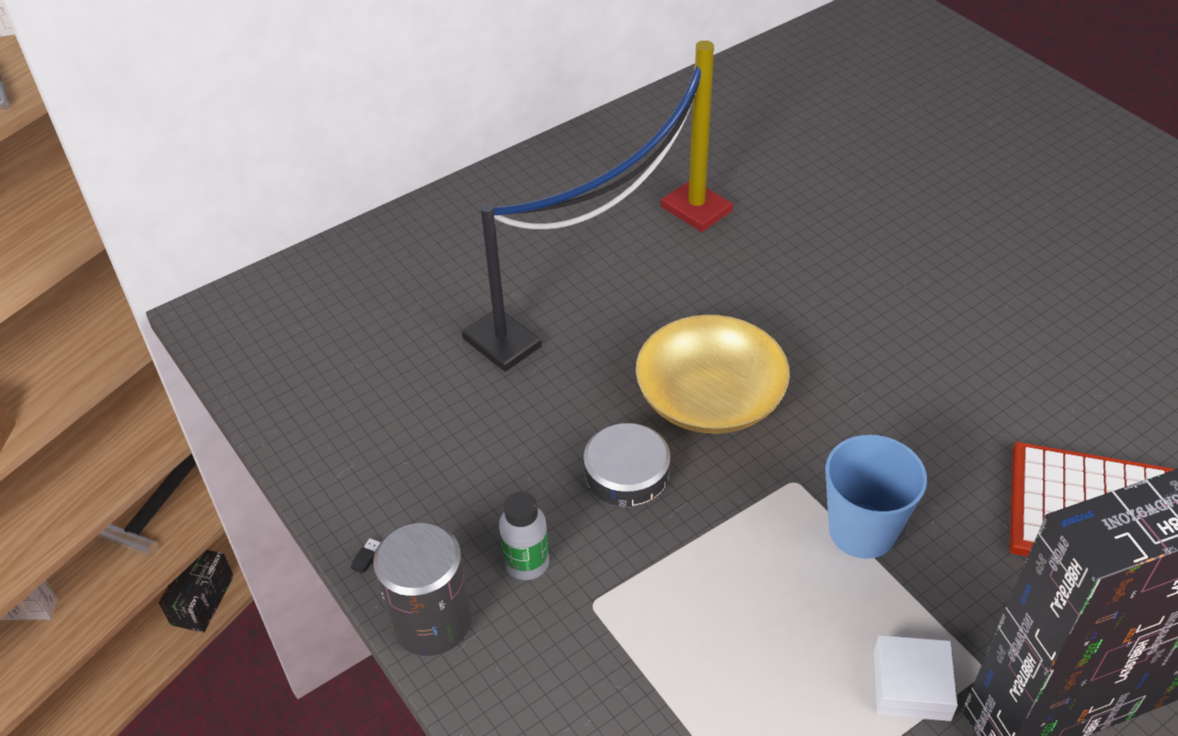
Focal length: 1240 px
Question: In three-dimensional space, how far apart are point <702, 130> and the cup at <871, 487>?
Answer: approximately 0.47 m

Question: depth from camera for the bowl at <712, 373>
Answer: approximately 1.32 m

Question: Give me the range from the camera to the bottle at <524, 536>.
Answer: approximately 1.11 m

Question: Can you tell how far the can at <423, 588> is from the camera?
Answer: approximately 1.03 m

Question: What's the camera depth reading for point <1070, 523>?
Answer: approximately 0.84 m

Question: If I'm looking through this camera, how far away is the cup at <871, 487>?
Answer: approximately 1.18 m

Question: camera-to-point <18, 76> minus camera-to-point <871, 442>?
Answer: approximately 0.31 m

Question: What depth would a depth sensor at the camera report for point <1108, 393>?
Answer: approximately 1.29 m

